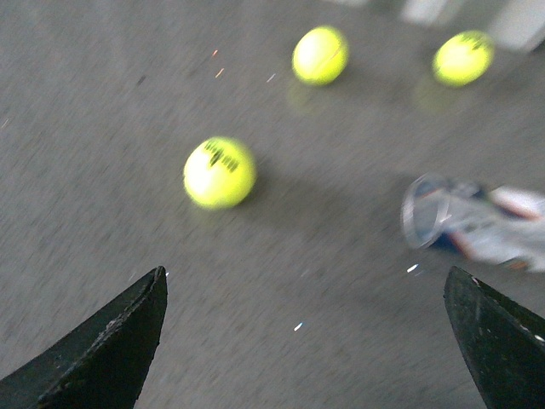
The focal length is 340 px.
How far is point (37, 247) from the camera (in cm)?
31.9
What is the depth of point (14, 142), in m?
0.368
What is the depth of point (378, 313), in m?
0.335
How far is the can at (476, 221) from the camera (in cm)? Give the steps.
Actual span ≈ 7.5 cm
Endpoints: (469, 258), (483, 186)
Span in pixels = sqrt((483 - 469)^2 + (258 - 186)^2) = 73 px
Depth = focal length * actual span / span in pixels = 340 * 7.5 / 73 = 34.9 cm
